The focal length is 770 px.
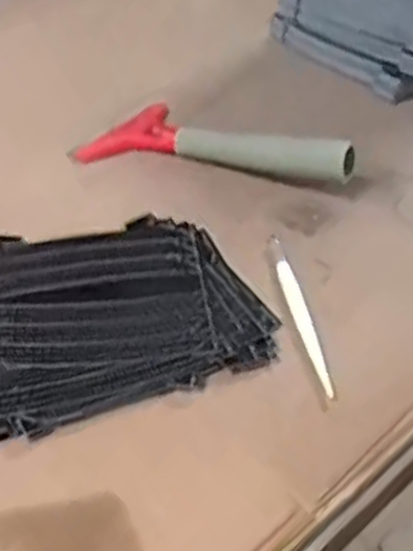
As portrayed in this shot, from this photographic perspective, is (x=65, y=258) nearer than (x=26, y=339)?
No

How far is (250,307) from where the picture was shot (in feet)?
1.60

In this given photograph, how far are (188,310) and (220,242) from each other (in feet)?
0.35

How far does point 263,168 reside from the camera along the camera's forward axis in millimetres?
594

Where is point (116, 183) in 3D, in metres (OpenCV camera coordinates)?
(-0.069, -0.069, 0.598)

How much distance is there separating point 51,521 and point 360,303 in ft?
0.80

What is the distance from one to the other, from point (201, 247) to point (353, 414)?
160 mm

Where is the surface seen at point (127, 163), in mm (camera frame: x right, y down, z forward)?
(-62, -86, 612)

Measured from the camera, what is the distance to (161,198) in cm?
58.7

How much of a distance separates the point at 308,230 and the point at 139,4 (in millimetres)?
420

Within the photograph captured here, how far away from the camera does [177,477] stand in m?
0.40

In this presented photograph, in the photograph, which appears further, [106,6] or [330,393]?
[106,6]

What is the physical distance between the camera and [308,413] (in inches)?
16.97

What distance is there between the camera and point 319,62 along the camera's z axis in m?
0.73

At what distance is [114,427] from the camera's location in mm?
415

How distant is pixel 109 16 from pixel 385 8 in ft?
1.03

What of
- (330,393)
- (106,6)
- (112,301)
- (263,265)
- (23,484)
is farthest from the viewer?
(106,6)

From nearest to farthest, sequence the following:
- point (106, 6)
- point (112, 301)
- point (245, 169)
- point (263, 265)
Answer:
point (112, 301) < point (263, 265) < point (245, 169) < point (106, 6)

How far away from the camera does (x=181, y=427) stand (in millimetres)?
420

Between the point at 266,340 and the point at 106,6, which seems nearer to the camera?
the point at 266,340

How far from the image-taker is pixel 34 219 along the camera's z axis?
1.815 feet

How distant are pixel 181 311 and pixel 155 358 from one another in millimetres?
38

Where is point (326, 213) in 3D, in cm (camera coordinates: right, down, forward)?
(8.6, -4.4, 56.4)
